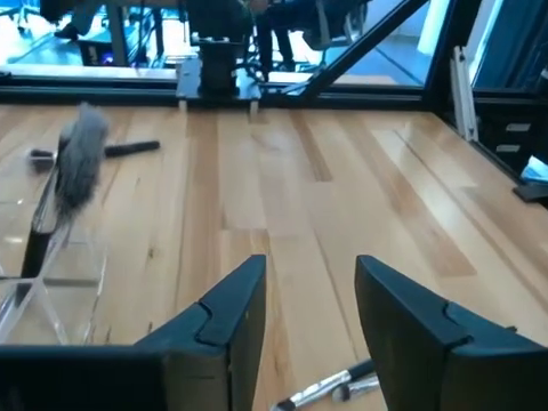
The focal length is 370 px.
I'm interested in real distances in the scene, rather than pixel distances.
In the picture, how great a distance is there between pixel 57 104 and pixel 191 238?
365 millimetres

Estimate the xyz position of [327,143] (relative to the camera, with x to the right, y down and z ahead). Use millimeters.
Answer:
(72, -83, 497)

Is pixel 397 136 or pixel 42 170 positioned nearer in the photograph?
pixel 42 170

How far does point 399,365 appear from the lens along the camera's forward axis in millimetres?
76

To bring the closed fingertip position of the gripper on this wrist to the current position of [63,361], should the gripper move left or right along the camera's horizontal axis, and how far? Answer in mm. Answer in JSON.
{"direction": "left", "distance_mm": 32}

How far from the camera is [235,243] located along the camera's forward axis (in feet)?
1.070

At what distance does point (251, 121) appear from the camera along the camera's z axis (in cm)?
53.5

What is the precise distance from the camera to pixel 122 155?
0.437m

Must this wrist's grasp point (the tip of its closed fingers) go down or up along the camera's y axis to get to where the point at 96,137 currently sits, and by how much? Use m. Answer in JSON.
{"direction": "up", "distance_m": 0.057}

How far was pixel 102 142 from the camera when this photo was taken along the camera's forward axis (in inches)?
8.15

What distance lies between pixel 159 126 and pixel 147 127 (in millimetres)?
15

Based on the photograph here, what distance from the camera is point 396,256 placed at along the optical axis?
0.327m

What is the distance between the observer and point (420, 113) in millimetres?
612

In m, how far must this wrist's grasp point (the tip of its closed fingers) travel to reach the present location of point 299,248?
0.219

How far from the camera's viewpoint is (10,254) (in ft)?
0.982

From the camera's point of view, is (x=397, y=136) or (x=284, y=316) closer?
(x=284, y=316)

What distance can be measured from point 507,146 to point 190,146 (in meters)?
0.574

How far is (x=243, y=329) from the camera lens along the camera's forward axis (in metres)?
0.069

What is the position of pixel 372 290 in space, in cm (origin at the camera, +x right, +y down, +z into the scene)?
(2.4, 2.1, 9.0)

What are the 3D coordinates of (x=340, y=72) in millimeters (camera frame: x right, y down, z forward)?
(103, -204, 566)

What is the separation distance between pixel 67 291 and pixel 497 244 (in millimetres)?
375

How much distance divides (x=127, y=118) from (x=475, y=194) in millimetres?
460

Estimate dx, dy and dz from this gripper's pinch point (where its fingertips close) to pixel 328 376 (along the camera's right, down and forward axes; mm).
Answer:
(23, 88, 123)

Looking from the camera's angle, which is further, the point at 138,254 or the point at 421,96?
the point at 421,96

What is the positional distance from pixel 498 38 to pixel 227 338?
3192 mm

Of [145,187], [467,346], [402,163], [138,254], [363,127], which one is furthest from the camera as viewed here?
[363,127]

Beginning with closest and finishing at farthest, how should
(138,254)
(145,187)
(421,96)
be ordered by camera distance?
(138,254) < (145,187) < (421,96)
